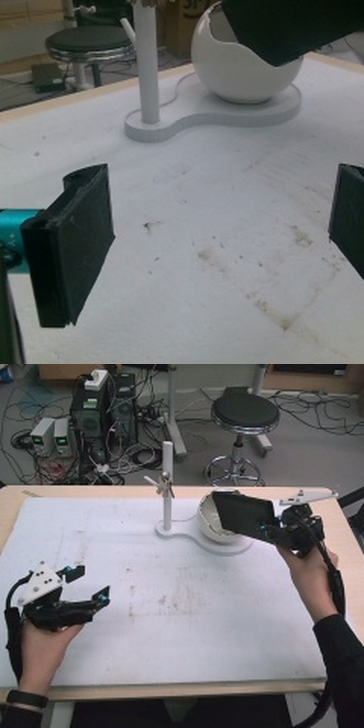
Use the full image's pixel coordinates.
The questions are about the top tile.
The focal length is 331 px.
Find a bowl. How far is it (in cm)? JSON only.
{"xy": [243, 64], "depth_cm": 35.2}
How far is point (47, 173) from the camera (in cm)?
30.3
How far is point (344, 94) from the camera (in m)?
0.481
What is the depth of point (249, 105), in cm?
40.4
